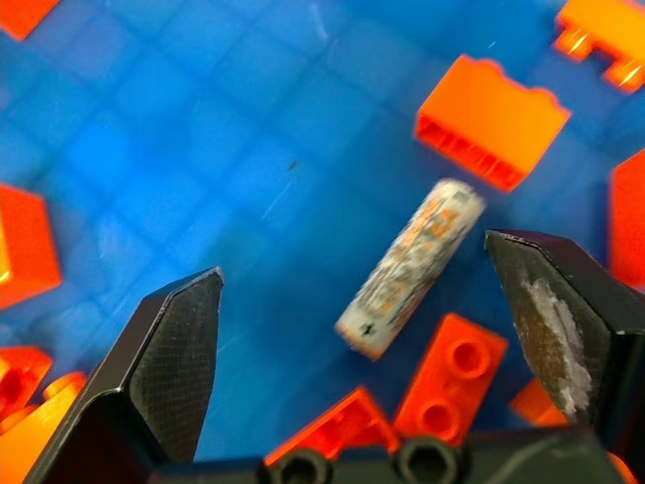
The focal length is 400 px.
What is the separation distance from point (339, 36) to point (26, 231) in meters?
0.114

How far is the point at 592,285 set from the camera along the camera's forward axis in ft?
0.218

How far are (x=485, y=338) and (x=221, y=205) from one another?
0.269 feet

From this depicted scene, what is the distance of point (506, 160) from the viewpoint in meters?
0.100

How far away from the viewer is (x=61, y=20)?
0.454 feet

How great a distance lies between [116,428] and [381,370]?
6.8 cm

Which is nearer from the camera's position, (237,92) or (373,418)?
(373,418)

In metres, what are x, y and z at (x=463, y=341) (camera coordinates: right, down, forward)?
(0.036, 0.025, 0.098)

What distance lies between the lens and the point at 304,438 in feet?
0.318

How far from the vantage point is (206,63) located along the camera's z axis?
0.131m

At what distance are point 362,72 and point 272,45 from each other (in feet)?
0.103

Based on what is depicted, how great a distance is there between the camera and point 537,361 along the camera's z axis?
8.0 cm

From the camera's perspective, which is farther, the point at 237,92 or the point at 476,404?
the point at 237,92

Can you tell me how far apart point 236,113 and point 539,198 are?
0.094 m

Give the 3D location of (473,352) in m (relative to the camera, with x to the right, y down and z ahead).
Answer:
(0.039, 0.028, 0.099)

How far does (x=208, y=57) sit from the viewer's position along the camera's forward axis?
13.1 cm

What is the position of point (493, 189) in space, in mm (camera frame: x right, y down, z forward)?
(50, -15, 113)

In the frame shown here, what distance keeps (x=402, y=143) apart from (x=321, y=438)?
0.084 m

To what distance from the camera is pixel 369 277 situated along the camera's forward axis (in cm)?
11.3

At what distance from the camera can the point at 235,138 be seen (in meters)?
0.124
